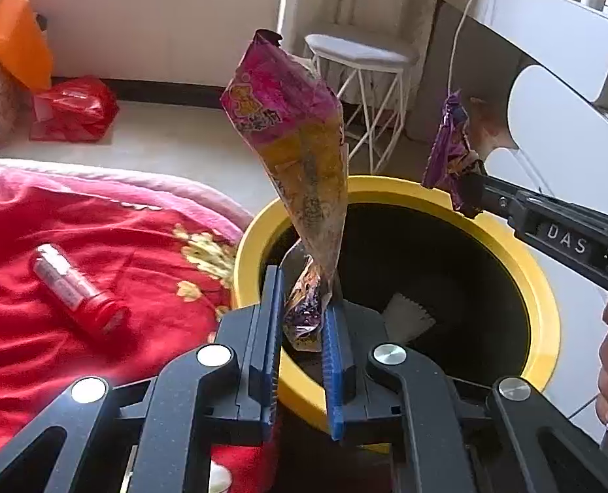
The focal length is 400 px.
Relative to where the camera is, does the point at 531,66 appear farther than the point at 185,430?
Yes

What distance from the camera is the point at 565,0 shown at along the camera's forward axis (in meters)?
0.498

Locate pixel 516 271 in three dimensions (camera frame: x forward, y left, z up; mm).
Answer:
(338, -196, -30)

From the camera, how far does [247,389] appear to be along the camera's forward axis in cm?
7.6

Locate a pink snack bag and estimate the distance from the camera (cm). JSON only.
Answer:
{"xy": [295, 141], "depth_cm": 8.4}

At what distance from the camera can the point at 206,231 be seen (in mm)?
346

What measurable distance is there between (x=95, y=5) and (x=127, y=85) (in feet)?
1.201

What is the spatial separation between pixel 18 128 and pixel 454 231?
1.538 m

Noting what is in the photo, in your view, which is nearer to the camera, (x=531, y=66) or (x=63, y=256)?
(x=63, y=256)

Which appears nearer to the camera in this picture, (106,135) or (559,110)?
(559,110)

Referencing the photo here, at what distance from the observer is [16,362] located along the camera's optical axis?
8.30 inches

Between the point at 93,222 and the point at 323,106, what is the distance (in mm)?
296

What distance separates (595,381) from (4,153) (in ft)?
5.569

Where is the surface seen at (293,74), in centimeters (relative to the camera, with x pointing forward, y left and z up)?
(7.9, 0.2, 3.6)

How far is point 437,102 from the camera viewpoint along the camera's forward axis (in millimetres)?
1392

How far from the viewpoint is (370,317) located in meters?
0.098

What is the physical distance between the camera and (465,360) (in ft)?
1.275

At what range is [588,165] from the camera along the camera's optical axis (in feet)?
1.627
